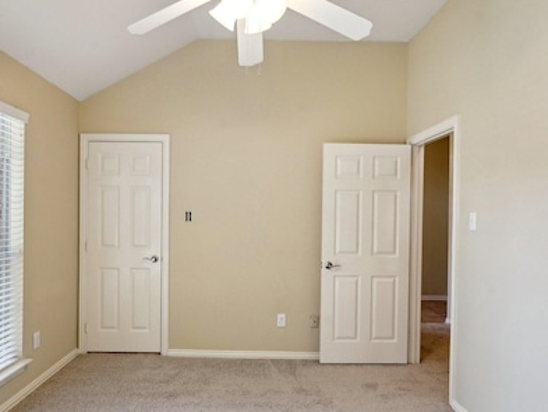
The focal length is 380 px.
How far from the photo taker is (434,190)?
21.2 ft

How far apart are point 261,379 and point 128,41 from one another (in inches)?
115

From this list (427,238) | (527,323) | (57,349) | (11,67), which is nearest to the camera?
(527,323)

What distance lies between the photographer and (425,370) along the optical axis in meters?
3.37

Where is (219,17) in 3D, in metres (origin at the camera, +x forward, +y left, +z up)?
(1.72, 0.25, 0.83)

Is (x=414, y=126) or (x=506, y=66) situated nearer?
(x=506, y=66)

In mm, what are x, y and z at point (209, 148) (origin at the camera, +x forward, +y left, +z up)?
(3553, 608, 526)

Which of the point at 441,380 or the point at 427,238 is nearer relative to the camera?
the point at 441,380

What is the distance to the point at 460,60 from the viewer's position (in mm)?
2751

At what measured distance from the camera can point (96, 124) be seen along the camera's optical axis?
348cm

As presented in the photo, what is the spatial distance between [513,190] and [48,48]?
3.07 metres

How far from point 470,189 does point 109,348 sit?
10.8ft

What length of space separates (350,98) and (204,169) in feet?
4.94

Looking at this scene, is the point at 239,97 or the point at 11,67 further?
the point at 239,97

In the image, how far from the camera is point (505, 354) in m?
2.23

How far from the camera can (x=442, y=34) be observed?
9.90 ft

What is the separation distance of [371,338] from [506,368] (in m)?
1.37

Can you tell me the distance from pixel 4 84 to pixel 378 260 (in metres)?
3.18

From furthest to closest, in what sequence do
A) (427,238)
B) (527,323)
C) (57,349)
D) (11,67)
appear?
(427,238) → (57,349) → (11,67) → (527,323)

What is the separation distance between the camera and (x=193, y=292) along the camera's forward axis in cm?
352

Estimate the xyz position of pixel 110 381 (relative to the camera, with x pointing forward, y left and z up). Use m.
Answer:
(2.89, 1.29, -1.38)

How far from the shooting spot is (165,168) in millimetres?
3504

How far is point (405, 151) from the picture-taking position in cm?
350
